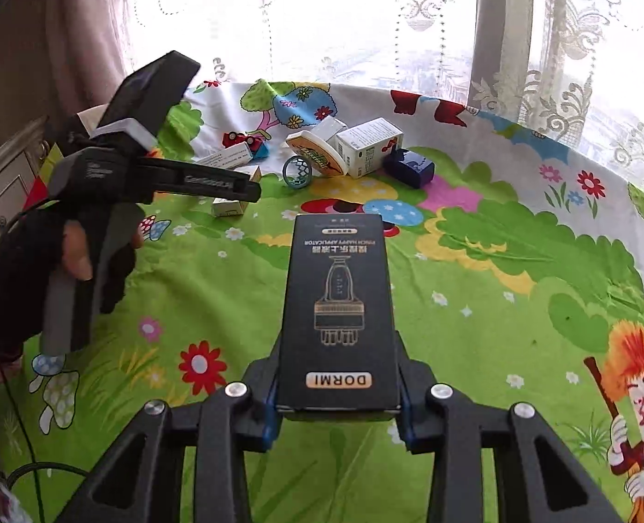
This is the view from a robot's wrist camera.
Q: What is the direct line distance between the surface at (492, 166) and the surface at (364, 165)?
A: 15 cm
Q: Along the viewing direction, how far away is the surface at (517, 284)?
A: 18 cm
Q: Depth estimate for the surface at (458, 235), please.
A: 22 cm
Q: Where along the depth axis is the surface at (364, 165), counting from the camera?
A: 29 cm
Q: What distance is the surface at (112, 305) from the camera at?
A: 16 cm
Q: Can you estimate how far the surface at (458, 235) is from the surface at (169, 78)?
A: 25 cm
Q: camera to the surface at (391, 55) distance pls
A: 31 cm
